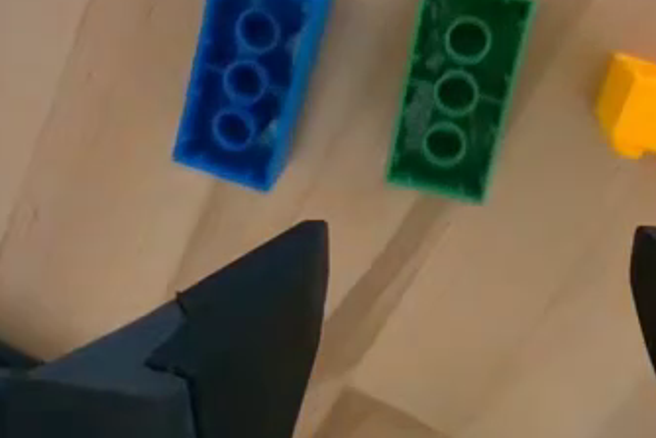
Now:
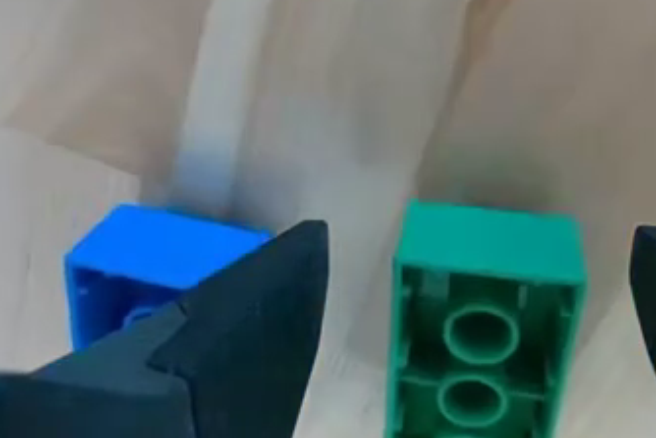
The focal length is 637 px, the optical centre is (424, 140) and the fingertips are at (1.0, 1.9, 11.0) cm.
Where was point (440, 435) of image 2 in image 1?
[432, 124]
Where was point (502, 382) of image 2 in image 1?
[476, 81]
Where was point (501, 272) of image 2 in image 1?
out of view
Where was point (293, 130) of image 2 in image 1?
out of view
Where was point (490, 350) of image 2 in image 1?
[471, 54]
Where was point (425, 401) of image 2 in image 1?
[424, 102]
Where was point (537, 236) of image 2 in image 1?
out of view
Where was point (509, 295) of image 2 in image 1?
[488, 10]
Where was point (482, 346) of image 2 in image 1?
[466, 53]
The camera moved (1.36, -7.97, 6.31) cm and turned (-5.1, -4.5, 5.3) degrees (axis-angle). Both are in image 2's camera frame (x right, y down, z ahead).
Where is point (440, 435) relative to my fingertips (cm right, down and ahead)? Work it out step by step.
Match in image 1: (432, 124)
Lens distortion: small
With the camera's turn undone = (432, 124) rotated by (5.1, 4.5, -5.3) degrees = (478, 64)
Disparity in y = 64 − 435 = -371 px
Pixels from centre = 64 − 140 = -76 px
Depth = (focal length × move down − pixels from centre × move ahead) / disparity = (637 × (-7.97) − (-76) × 6.31) / (-371) = (-5076.89 − (-479.56)) / (-371) = -4597.33 / (-371) = 12.4 cm
Right of the camera = (x − centre x) × depth / focal length = (440 − 424) × 12.4 / 637 = 0.3 cm
Down from the camera = (y − centre y) × depth / focal length = (435 − 140) × 12.4 / 637 = 5.7 cm
Offset = (right, down, depth) − fingertips = (0.3, 5.7, 12.4) − (1.0, 1.9, 11.0) = (-0.7, 3.8, 1.4) cm
If I closed now, would that point be between the fingertips? no
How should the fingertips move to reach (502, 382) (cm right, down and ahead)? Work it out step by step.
Match in image 1: (476, 81)
Lens distortion: small
With the camera's turn undone = (476, 81) rotated by (5.1, 4.5, -5.3) degrees = (519, 15)
Disparity in y = 15 − 382 = -367 px
Pixels from centre = 15 − 140 = -125 px
Depth = (focal length × move down − pixels from centre × move ahead) / disparity = (637 × (-7.97) − (-125) × 6.31) / (-367) = (-5076.89 − (-788.75)) / (-367) = -4288.14 / (-367) = 11.7 cm
Right of the camera = (x − centre x) × depth / focal length = (502 − 424) × 11.7 / 637 = 1.4 cm
Down from the camera = (y − centre y) × depth / focal length = (382 − 140) × 11.7 / 637 = 4.4 cm
Offset = (right, down, depth) − fingertips = (1.4, 4.4, 11.7) − (1.0, 1.9, 11.0) = (0.4, 2.5, 0.7) cm
If I closed now, would that point be between the fingertips? no
